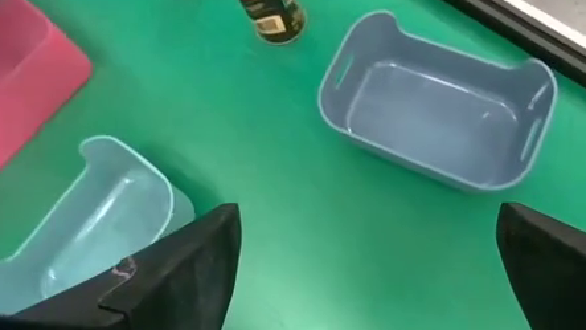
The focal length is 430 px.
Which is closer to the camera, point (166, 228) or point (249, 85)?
point (166, 228)

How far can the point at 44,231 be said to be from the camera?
368 millimetres

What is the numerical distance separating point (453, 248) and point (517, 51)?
17.9 cm

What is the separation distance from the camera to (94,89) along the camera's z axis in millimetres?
442

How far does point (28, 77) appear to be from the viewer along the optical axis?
0.394 metres

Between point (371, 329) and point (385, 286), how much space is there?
3.3 cm

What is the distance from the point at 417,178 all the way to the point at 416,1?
169 mm

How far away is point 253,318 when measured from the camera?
13.47 inches

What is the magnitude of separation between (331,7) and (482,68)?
0.520 feet

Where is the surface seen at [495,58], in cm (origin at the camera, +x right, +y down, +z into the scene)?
(17.5, -9.1, 35.1)

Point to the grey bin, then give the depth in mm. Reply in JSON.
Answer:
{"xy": [439, 102], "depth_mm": 348}

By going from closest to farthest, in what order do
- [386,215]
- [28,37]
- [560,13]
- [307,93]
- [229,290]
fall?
[229,290], [386,215], [307,93], [28,37], [560,13]

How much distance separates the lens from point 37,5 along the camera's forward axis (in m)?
0.494

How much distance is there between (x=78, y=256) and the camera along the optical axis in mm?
388

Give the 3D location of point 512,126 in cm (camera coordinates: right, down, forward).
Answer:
(17.6, -3.1, 32.6)

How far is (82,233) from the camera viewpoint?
0.390 m

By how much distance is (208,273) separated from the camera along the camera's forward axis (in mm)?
83

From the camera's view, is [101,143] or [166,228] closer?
[166,228]
